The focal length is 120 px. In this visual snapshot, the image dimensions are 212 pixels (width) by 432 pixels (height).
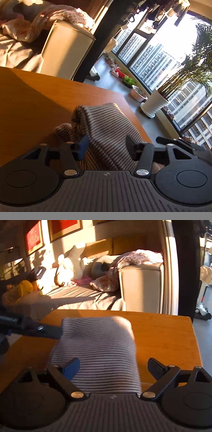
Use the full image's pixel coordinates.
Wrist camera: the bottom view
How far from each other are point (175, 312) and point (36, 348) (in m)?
1.063

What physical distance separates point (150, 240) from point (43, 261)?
6.325ft

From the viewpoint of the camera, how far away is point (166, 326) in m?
0.321

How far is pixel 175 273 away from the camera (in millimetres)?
810

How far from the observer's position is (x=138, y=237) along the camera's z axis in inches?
42.37

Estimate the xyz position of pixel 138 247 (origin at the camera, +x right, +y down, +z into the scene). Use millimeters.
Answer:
(354, -890, 1134)

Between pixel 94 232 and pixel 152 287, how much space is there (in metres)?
1.315

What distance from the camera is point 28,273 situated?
1.887 m

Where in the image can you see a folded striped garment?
(99,347)

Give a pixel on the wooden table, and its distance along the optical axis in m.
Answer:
(164, 334), 0.295 m

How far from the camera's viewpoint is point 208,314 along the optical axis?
3.662ft

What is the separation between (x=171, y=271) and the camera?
79.6 cm

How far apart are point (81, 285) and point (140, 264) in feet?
2.389

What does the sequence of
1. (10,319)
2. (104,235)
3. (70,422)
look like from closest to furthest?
(70,422) → (10,319) → (104,235)

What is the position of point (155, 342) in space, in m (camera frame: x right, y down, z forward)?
(0.120, 0.039, 0.278)

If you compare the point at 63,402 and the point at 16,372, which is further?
the point at 16,372

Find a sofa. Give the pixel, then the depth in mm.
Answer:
(141,288), 646 mm

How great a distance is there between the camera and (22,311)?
54.96 inches

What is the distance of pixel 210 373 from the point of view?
0.634 m
